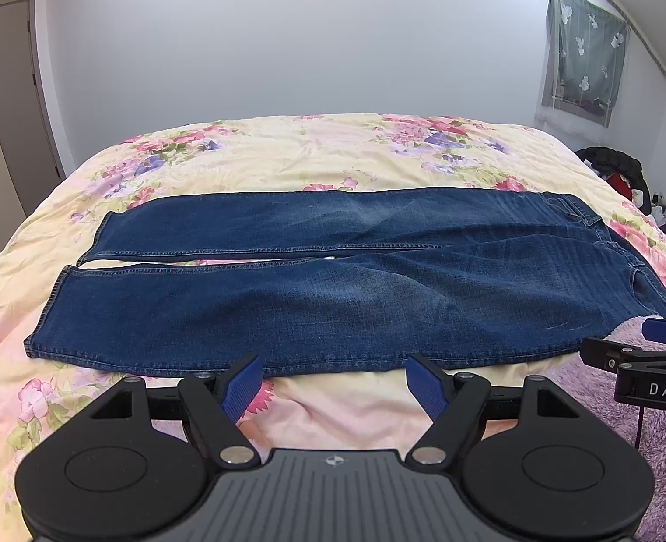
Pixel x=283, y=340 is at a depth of 13.5 in.
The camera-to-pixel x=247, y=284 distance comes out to 15.6 in.
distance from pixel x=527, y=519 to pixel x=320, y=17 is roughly 88.9 in
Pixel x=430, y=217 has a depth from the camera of 21.0 in.
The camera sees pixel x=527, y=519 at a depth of 1.4 in.
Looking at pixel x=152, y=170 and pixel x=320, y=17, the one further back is pixel x=320, y=17.
